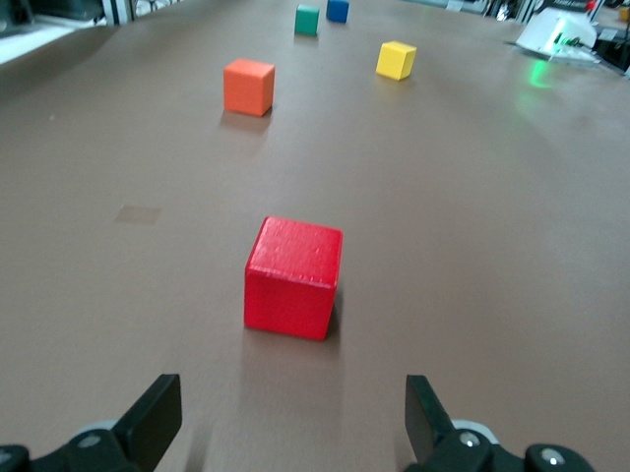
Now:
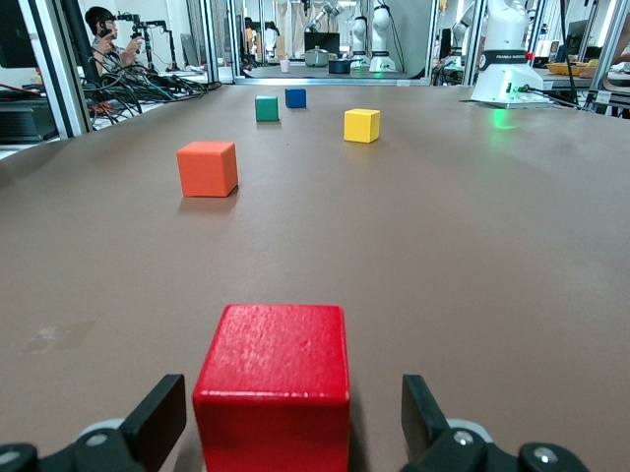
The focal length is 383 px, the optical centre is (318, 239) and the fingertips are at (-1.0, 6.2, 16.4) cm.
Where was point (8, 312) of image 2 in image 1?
[96, 189]
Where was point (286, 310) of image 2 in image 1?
[305, 226]
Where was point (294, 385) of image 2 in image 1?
[305, 272]
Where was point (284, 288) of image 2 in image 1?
[303, 209]
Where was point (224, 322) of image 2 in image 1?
[264, 227]
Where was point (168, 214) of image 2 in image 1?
[211, 125]
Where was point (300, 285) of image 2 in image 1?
[315, 209]
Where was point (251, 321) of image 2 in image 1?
[282, 230]
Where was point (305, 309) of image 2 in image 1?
[318, 228]
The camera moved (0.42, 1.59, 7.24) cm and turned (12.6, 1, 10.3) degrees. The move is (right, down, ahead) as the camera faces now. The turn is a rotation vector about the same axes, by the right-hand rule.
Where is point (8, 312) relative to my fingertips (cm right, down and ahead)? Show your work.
In image 1: (96, 189)
Lens distortion: small
Corrected for the turn = (96, 189) rotated by (-12.6, -1, -10.3) degrees = (88, 315)
Disparity in x = 88 - 8 = 80 px
Pixels from centre = 88 - 318 = -230 px
Depth = (focal length * move right - pixels from centre * move ahead) / disparity = (383 * 0.42 - (-230) * 7.24) / 80 = (160.86 - (-1665.2)) / 80 = 1826.06 / 80 = 22.8 cm
Right of the camera: about -18.7 cm
Down from the camera: about 4.4 cm
Offset = (right, down, depth) - fingertips = (-18.7, 4.4, 22.8) - (-1.0, 6.2, 16.4) = (-17.7, -1.8, 6.4) cm
Is that point where the fingertips would close? no
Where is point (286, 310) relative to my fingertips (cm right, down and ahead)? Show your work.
In image 1: (305, 226)
Lens distortion: small, but the parallax is too slight for a reliable depth
Depth by eye: about 15.0 cm
Right of the camera = (x - centre x) * depth / focal length = (286 - 318) * 15.0 / 383 = -1.3 cm
Down from the camera = (y - centre y) * depth / focal length = (310 - 239) * 15.0 / 383 = 2.8 cm
Offset = (right, down, depth) - fingertips = (-1.3, 2.8, 15.0) - (-1.0, 6.2, 16.4) = (-0.3, -3.4, -1.4) cm
Is that point where the fingertips would close? no
